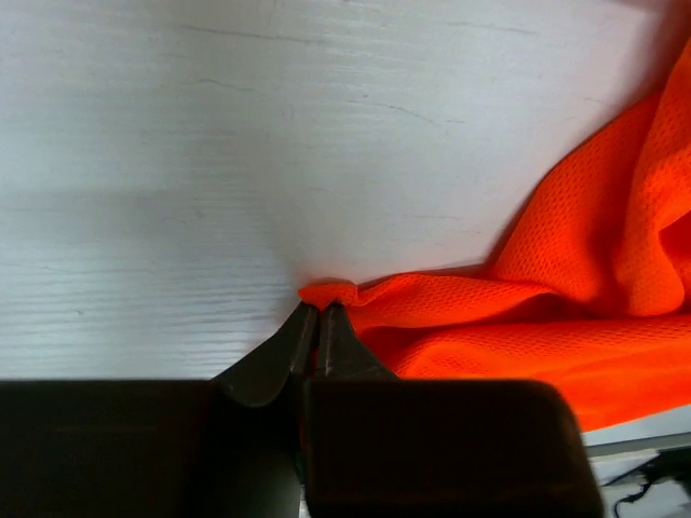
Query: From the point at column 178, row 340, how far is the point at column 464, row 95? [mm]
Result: 123
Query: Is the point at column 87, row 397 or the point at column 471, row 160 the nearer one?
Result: point at column 87, row 397
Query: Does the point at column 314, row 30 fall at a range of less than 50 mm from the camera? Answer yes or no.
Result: No
